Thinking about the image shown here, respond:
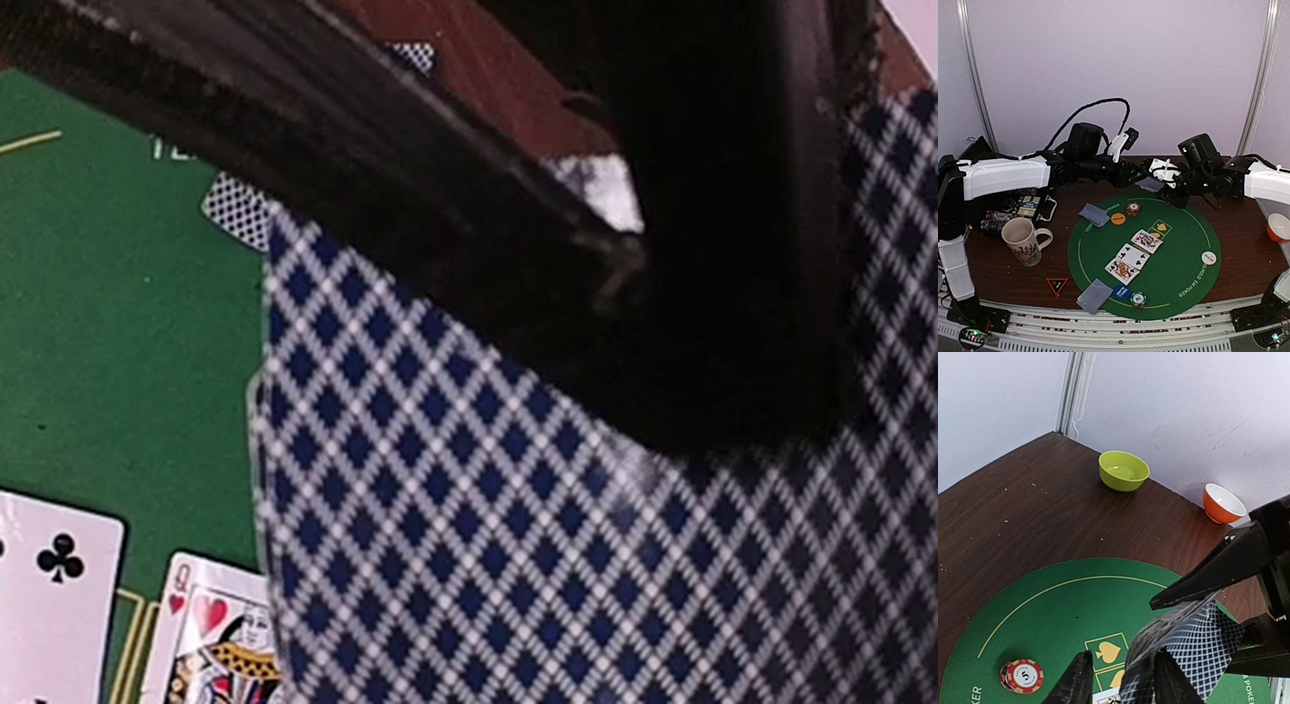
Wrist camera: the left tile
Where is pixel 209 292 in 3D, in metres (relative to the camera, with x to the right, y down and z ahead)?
(-0.090, -0.021, 0.286)

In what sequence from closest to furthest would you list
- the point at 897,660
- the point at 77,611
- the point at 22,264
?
the point at 897,660 < the point at 77,611 < the point at 22,264

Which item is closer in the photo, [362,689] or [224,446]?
[362,689]

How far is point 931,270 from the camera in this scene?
0.164ft

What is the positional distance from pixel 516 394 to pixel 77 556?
0.234 metres

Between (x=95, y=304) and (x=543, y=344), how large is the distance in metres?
0.255

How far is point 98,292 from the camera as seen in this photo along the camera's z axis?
27.5cm

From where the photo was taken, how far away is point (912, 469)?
0.169ft

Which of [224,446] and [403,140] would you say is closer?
[403,140]

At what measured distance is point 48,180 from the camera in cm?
28.2

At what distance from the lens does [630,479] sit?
56 millimetres

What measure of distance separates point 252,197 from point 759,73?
0.911ft

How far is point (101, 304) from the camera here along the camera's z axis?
274 millimetres

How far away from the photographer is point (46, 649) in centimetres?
23.1

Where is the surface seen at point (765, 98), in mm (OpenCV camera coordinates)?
(15, -13, 41)

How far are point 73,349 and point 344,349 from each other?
24.3cm

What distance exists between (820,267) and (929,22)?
507mm

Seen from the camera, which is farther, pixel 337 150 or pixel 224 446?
pixel 224 446

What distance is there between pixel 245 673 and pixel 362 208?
0.226 metres

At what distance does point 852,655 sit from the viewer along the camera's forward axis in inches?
2.06

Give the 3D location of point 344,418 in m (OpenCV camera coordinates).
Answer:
(-0.009, 0.005, 0.059)

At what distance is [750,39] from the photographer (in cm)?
3.9

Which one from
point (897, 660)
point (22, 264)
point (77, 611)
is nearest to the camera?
point (897, 660)
